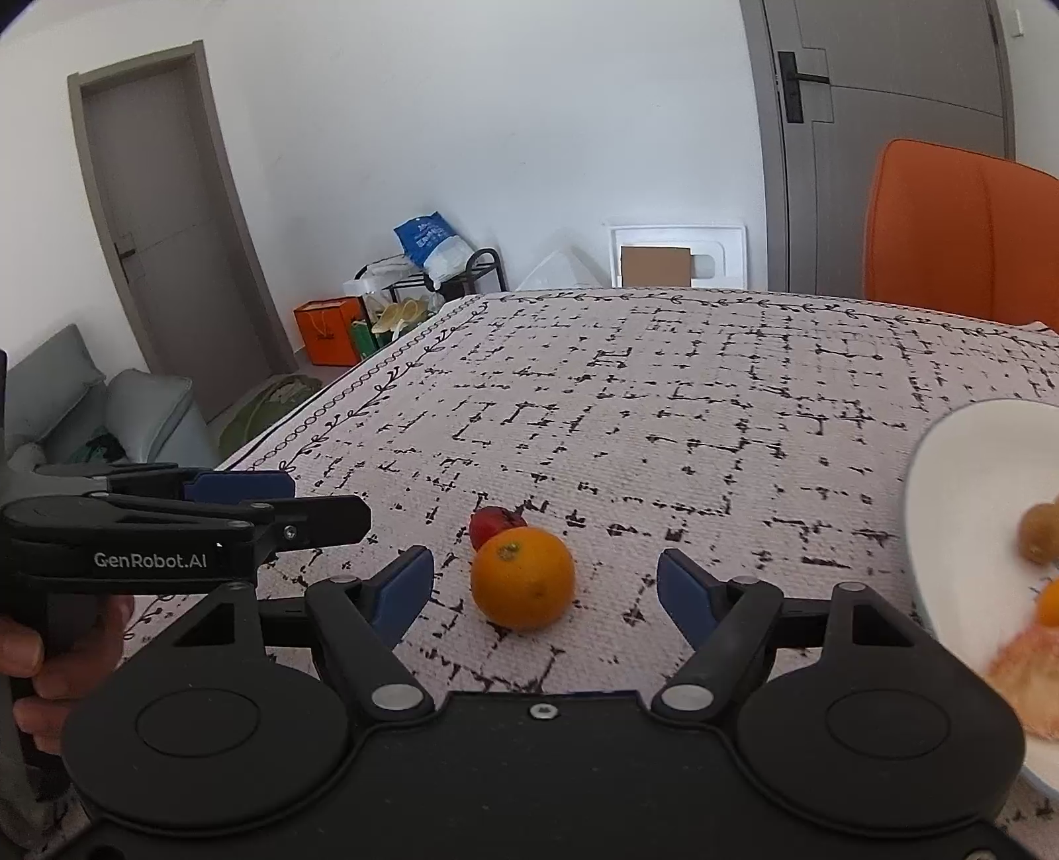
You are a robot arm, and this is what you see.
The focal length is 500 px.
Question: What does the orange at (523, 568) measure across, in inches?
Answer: 1.4 in

